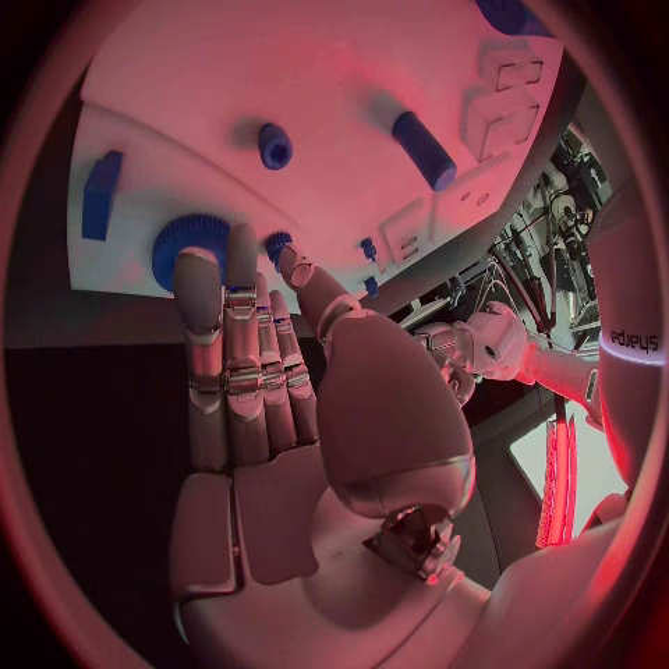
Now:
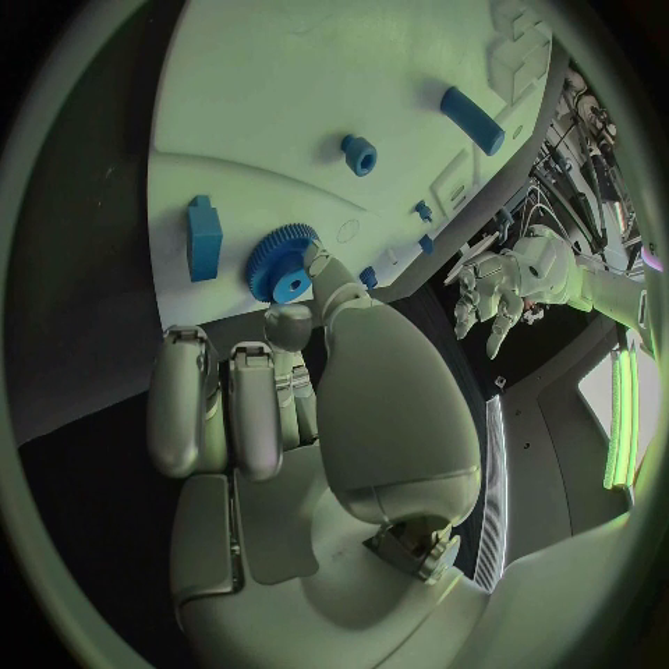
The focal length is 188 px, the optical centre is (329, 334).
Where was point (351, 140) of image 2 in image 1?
[268, 127]
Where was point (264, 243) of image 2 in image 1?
[172, 225]
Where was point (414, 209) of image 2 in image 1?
[359, 245]
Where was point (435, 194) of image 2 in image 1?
[384, 236]
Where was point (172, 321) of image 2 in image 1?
[78, 278]
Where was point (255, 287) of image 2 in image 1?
[158, 271]
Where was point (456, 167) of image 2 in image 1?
[409, 212]
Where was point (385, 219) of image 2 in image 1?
[321, 243]
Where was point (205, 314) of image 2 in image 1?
[112, 284]
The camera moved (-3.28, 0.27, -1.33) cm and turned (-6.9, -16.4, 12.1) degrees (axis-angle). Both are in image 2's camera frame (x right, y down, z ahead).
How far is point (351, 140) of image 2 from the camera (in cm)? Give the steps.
Match in image 1: (268, 127)
Lens distortion: too large to triangulate
Estimated depth ≈ 6.8 cm
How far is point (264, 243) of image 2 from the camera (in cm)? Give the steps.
Match in image 1: (172, 225)
Lens distortion: too large to triangulate
Estimated depth ≈ 10.8 cm
